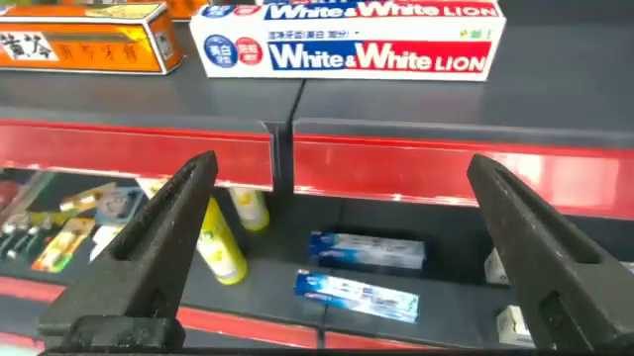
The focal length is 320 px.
* **3D distance between the surface at [216, 341] and the red shelf lip near [396, 162] (millimetres):** 528
* **the red shelf lip near [396, 162] distance from lens (millimetres):** 190
* **the surface at [352, 165] z distance from camera (millimetres):** 197
